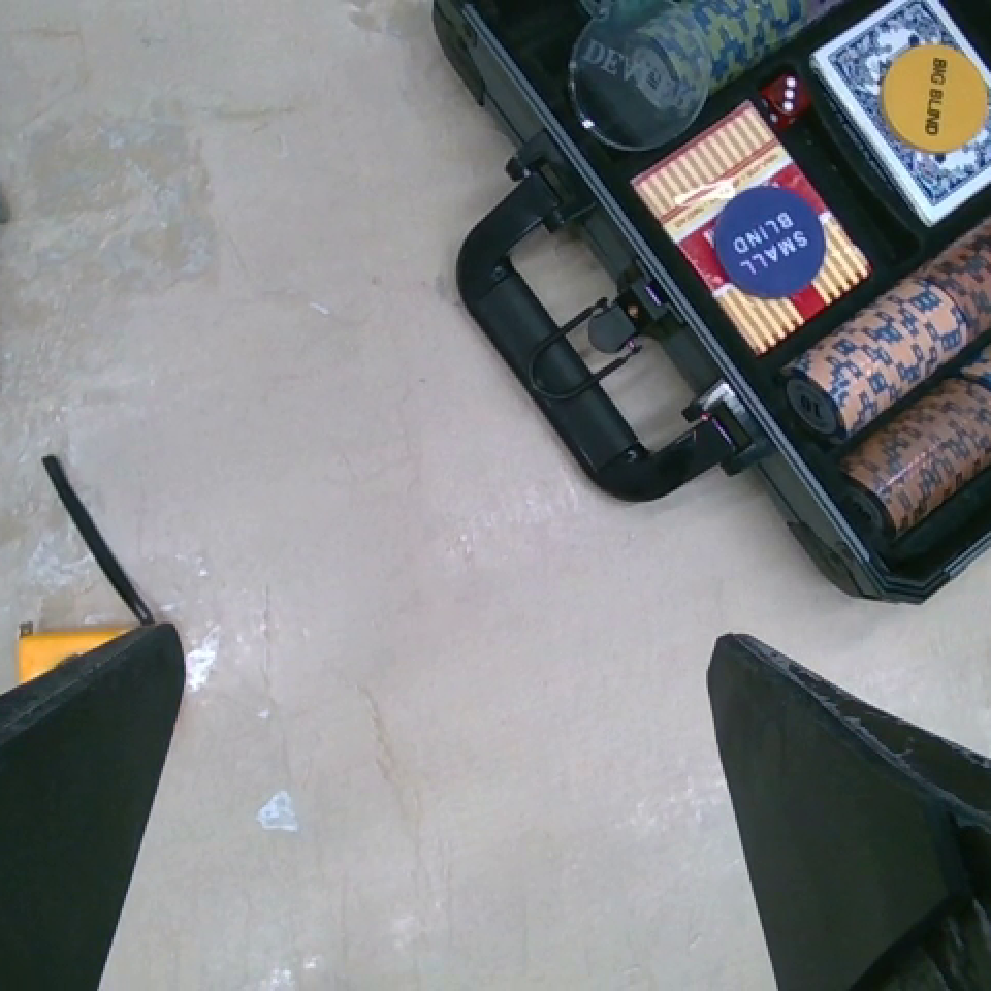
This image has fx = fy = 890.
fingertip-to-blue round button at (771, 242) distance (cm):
29.0
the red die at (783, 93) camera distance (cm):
38.4
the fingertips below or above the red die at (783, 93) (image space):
below
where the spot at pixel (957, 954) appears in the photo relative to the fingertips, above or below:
below
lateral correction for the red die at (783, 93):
right
